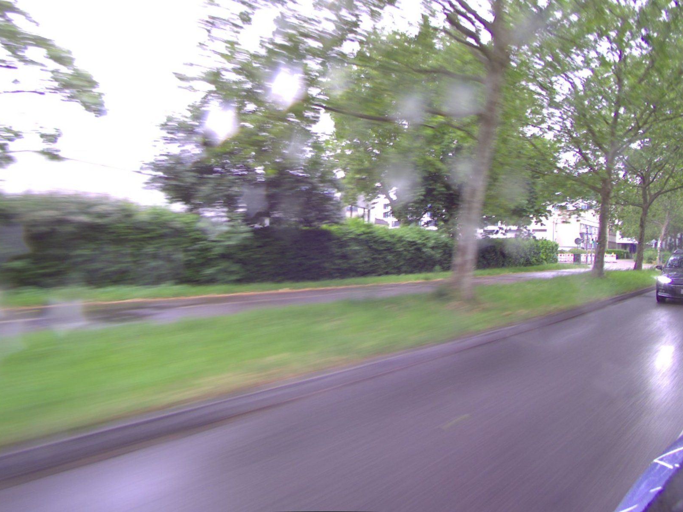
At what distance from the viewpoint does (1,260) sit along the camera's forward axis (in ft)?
35.8

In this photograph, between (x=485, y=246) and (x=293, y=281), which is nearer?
(x=293, y=281)

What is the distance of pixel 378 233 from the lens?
73.1 ft

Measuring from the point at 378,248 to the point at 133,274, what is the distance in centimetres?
1233

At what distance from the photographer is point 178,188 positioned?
17.7m

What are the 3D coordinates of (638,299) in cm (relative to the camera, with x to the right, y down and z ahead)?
(932, 133, 1365)

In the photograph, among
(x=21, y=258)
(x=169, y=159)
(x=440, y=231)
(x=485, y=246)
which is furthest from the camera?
(x=485, y=246)

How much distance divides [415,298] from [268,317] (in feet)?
16.1

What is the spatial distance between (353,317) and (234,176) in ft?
44.7

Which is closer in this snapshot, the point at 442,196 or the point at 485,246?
the point at 442,196

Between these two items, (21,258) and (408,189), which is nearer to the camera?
(21,258)

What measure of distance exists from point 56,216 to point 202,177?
675cm

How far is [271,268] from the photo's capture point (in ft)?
58.0

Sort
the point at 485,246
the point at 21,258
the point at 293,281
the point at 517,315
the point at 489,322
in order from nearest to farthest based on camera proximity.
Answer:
the point at 489,322 < the point at 517,315 < the point at 21,258 < the point at 293,281 < the point at 485,246

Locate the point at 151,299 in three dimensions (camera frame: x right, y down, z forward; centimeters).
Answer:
(-499, 110, 1098)

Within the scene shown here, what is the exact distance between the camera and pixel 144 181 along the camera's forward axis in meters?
16.9

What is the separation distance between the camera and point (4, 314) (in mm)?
8143

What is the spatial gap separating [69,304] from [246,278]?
734 centimetres

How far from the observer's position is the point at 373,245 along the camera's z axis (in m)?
21.9

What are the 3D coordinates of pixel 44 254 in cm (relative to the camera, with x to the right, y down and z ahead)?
(-830, -2, 1156)

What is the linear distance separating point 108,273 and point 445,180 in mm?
22466

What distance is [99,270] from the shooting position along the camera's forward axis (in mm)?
12677

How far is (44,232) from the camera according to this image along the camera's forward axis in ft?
38.1
